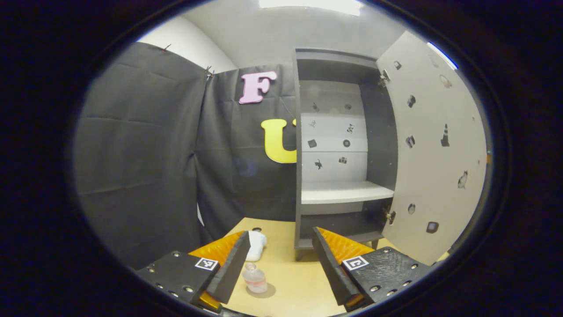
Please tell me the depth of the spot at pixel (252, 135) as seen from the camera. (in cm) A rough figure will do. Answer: Along the camera's viewing axis, the spot at pixel (252, 135) is 91 centimetres out.
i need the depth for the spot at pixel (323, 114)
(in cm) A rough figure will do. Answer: From the viewpoint of this photo, the spot at pixel (323, 114) is 68 centimetres away.
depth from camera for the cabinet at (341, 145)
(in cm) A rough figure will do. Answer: The scene depth at the cabinet at (341, 145) is 67 centimetres.
